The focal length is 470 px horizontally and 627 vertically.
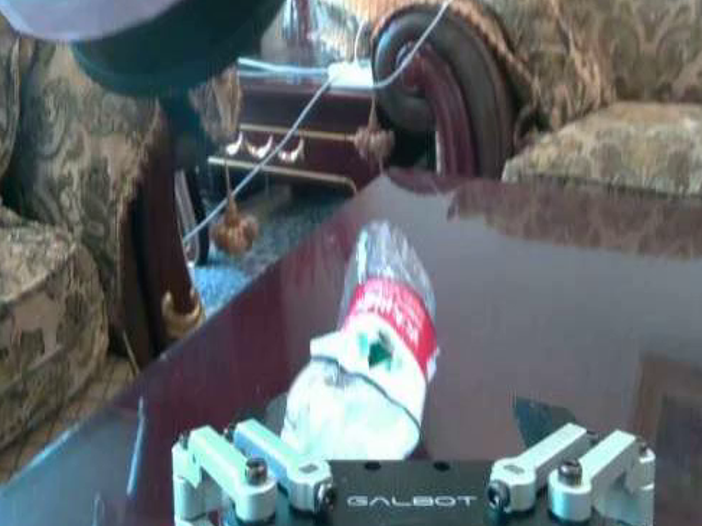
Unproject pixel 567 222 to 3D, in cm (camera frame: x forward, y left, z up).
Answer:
(47.0, -22.2, 3.1)

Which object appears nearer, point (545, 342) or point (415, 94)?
point (545, 342)

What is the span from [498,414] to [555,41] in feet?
3.182

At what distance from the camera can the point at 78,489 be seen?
22.8cm

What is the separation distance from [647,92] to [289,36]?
1.311 meters

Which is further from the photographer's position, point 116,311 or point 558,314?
point 116,311

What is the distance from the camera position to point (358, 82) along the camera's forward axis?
3.900 ft

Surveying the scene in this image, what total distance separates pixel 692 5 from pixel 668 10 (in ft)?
0.187

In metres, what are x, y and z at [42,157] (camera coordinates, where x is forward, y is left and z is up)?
(0.760, 0.488, 0.125)

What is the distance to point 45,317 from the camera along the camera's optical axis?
613mm

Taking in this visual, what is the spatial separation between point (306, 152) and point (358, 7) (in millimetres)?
384

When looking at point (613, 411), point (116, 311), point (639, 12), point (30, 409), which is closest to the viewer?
point (613, 411)

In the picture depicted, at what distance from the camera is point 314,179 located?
4.395 ft

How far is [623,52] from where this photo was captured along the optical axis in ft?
4.186

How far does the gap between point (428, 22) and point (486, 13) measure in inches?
6.01

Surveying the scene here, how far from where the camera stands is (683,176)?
808 millimetres

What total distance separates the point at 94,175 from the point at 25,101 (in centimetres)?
16.7

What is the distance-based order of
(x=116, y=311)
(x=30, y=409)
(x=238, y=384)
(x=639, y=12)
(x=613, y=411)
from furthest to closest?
(x=639, y=12) → (x=116, y=311) → (x=30, y=409) → (x=238, y=384) → (x=613, y=411)

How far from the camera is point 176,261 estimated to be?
858mm

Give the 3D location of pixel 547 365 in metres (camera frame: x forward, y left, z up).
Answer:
(0.286, -0.122, -0.048)

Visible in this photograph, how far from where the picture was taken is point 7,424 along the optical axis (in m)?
0.592

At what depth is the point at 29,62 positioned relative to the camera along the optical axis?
75.7 centimetres

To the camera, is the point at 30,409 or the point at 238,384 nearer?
the point at 238,384
